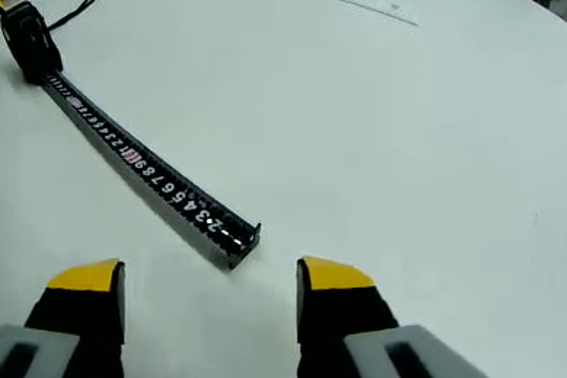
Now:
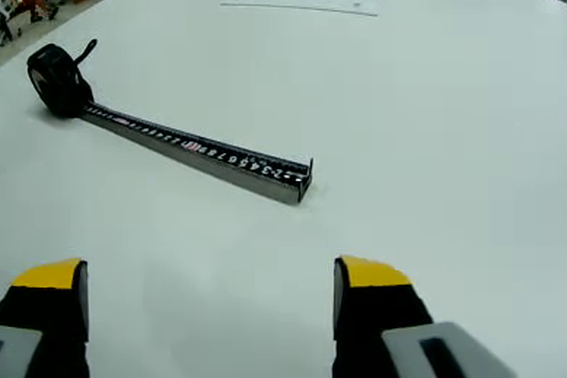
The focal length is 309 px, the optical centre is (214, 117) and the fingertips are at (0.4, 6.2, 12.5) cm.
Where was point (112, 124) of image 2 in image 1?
[66, 105]
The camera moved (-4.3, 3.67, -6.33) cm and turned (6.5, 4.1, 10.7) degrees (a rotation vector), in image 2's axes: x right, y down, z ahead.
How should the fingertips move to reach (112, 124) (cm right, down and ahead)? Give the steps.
Match in image 1: (66, 105)
Lens distortion: too large to triangulate
Depth by eye ≈ 30.6 cm
Right of the camera ≈ -10.4 cm
Down from the camera ≈ 0.8 cm
From the fingertips = (right, down, depth) - fingertips = (-10.4, 0.8, 30.6) - (0.4, 6.2, 12.5) = (-10.8, -5.4, 18.1) cm
Would closing now pinch that exact spot? no
